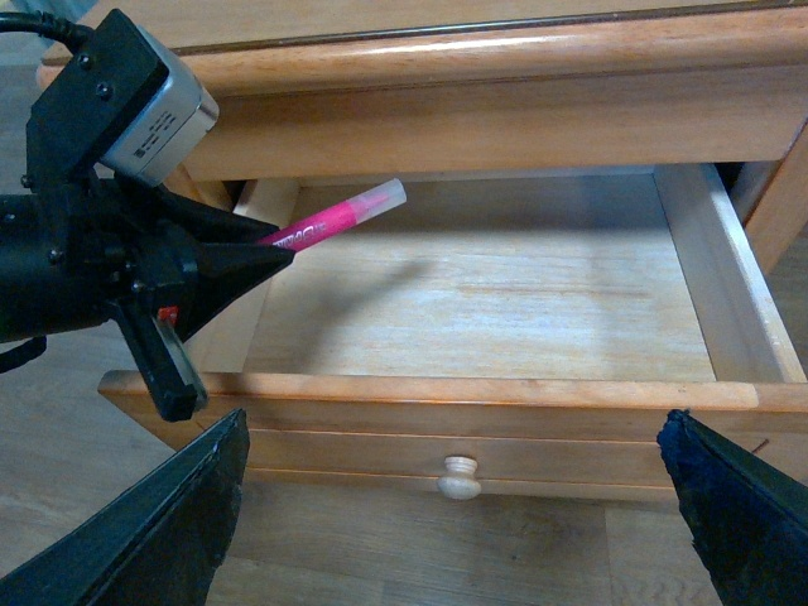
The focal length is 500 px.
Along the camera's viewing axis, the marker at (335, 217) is 29.5 cm out.
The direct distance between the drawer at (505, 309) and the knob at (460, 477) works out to 15.3 cm.
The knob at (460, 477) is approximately 2.0 cm in width.
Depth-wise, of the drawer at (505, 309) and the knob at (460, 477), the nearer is the knob.
